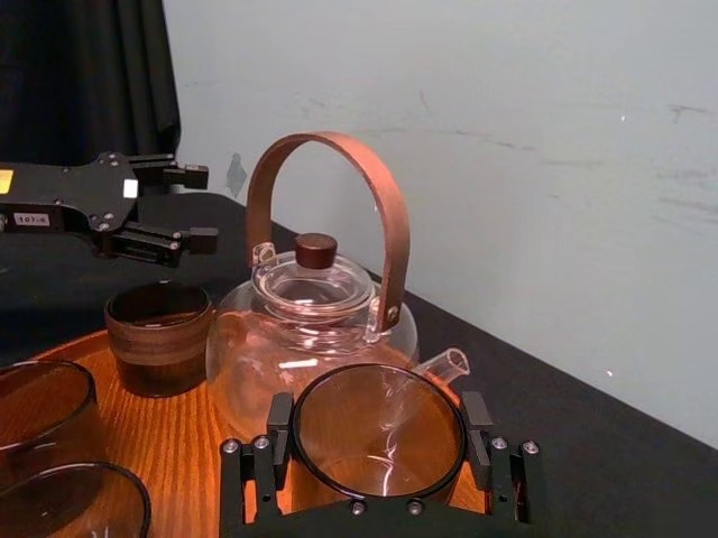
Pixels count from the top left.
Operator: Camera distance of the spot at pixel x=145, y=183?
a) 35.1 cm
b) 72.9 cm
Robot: a
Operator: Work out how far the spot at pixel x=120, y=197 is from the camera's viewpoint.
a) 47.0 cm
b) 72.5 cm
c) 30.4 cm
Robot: c
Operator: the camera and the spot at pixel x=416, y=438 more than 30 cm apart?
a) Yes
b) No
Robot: b
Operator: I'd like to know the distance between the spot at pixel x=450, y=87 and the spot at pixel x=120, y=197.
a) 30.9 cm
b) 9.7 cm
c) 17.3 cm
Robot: a
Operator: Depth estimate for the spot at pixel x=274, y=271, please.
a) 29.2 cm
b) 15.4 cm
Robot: a
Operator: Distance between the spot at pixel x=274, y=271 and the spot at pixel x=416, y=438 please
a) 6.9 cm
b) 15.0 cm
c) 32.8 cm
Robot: b
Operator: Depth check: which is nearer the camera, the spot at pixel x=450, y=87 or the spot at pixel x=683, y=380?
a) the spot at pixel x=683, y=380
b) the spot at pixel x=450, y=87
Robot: a
